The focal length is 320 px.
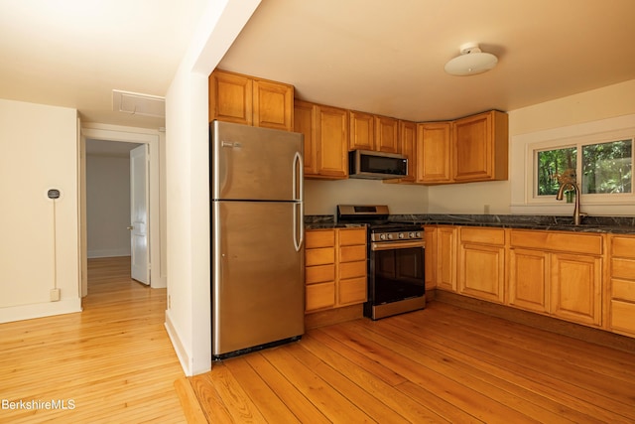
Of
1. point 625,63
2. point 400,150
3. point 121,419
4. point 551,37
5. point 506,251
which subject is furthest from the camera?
point 400,150

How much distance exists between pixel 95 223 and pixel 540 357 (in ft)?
26.8

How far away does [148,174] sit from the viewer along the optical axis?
4.61m

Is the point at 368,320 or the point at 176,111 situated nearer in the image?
the point at 176,111

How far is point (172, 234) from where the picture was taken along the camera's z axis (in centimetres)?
288

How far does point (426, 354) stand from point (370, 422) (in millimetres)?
939

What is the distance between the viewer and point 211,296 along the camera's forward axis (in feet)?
7.54

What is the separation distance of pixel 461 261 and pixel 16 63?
14.1ft

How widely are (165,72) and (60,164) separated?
6.30 ft

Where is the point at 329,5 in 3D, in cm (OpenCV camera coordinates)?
(7, -111, 175)

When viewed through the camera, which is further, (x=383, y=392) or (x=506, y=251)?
(x=506, y=251)

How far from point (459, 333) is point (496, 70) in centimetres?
224

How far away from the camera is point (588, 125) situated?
10.3 ft

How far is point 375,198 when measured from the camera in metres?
4.20

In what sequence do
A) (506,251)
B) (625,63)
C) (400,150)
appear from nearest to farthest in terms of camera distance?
(625,63)
(506,251)
(400,150)

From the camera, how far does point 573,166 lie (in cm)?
331

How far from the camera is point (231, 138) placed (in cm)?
230

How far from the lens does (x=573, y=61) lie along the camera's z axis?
2457 mm

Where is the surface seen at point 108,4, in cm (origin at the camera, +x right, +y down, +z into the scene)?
(-111, -110, 172)

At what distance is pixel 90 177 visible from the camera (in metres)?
7.15

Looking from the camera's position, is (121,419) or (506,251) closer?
(121,419)

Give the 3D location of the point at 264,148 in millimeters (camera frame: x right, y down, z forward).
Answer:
(-399, -478, 2439)

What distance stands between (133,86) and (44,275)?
2.25 metres
